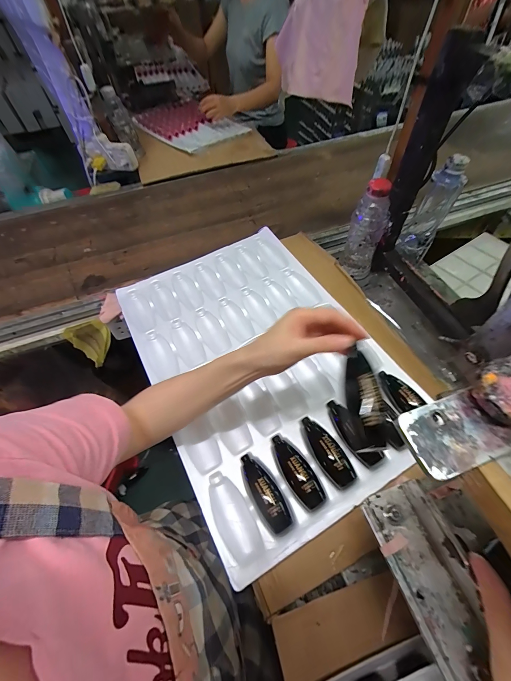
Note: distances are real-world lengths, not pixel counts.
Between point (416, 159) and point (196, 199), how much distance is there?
0.672 meters

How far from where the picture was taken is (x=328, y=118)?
219.6 cm

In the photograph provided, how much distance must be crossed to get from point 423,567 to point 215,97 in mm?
1317

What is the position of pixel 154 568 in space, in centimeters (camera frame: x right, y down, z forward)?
(-8.4, 18.9, 24.4)

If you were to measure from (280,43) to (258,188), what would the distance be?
0.479 metres

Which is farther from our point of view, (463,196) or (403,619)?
(463,196)

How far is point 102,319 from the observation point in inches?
26.01

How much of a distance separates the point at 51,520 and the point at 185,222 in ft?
2.701

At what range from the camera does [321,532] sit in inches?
14.54

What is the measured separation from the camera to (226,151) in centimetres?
102.0

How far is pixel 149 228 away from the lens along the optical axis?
0.864 metres

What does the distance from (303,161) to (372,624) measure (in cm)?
116.1

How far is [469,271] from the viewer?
827 mm

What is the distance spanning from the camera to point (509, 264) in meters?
0.441

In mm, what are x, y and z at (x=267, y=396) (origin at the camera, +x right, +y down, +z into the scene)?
(20, 90, 473)

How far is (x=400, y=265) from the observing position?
58.1 cm

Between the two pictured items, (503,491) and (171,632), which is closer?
(503,491)

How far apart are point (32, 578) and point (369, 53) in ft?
2.331

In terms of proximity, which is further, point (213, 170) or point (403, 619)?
point (213, 170)

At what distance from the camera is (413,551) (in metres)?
0.246

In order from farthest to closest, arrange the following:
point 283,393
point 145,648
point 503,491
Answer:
point 283,393 → point 145,648 → point 503,491

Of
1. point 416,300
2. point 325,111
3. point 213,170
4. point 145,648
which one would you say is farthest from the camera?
point 325,111

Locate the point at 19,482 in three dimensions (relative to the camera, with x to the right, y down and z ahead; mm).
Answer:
(-161, 97, 201)
